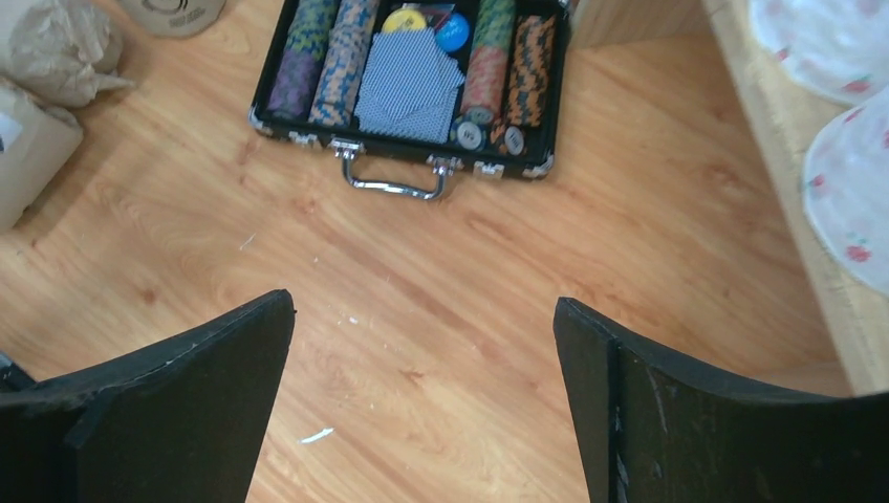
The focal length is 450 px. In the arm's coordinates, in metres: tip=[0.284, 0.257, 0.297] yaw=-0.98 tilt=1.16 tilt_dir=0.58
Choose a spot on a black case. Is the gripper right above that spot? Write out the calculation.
Black case: pixel (492, 165)
Spot straight below the gripper: (428, 353)
Error right in the picture ≈ 0.058 m
Error up in the picture ≈ 0.172 m
Picture right, in the arm's axes = (cos(yaw), sin(yaw)) = (cos(-0.98), sin(-0.98)) = (0.557, -0.830)
Picture up, in the arm's axes = (-sin(yaw), cos(yaw)) = (0.830, 0.557)
Move = error right × picture right + error up × picture up = 0.058 × (0.557, -0.830) + 0.172 × (0.830, 0.557) = (0.175, 0.048) m
Goal = tip + move = (0.284, 0.257) + (0.175, 0.048) = (0.459, 0.305) m
Length of the move = √(0.175² + 0.048²) = 0.181 m
Lined up (within 0.02 m)? 0.181 ≥ 0.02, so no
